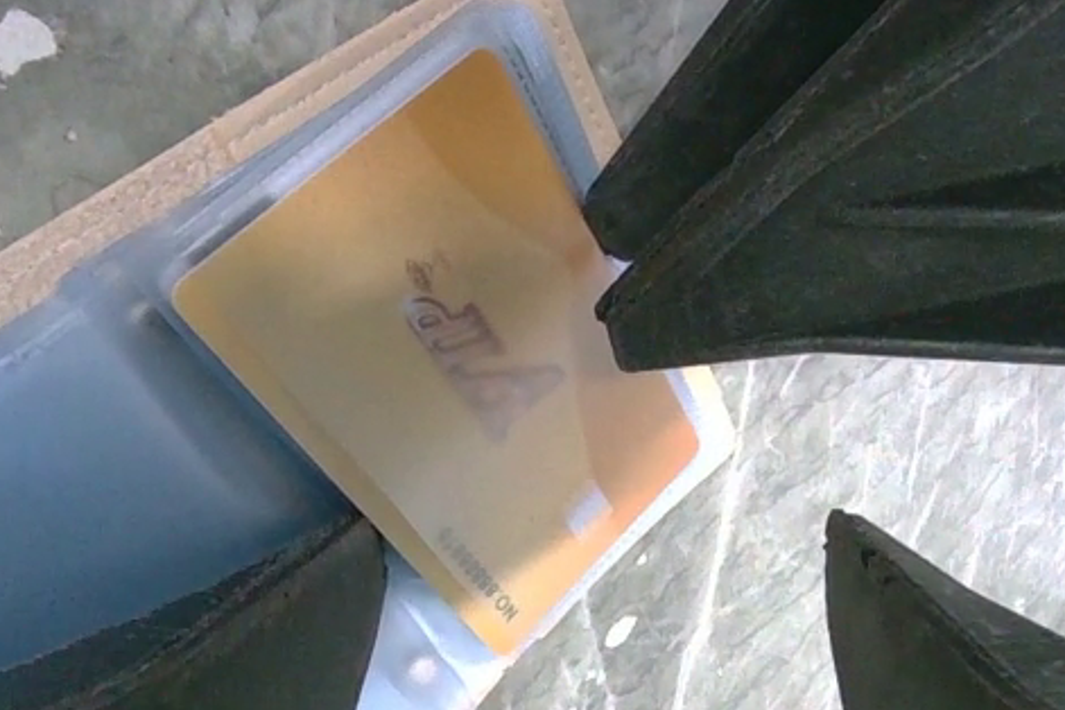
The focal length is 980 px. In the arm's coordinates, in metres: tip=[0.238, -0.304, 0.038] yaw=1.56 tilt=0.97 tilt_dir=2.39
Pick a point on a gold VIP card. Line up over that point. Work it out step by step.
Gold VIP card: at (387, 306)
Where the gripper would land: (526, 501)
Offset right in the image ≈ -0.024 m
Offset up in the image ≈ 0.034 m
Image right, in the arm's axes = (cos(yaw), sin(yaw)) = (cos(1.56), sin(1.56)) = (0.011, 1.000)
Image up, in the arm's axes = (-sin(yaw), cos(yaw)) = (-1.000, 0.011)
Move = offset right * image right + offset up * image up = -0.024 * (0.011, 1.000) + 0.034 * (-1.000, 0.011) = (-0.034, -0.024) m
Goal = tip + move = (0.238, -0.304) + (-0.034, -0.024) = (0.204, -0.328) m
Distance to move = sqrt((-0.034)^2 + (-0.024)^2) = 0.042 m
Lined up before moving (within 0.02 m)? 0.042 >= 0.02, so no
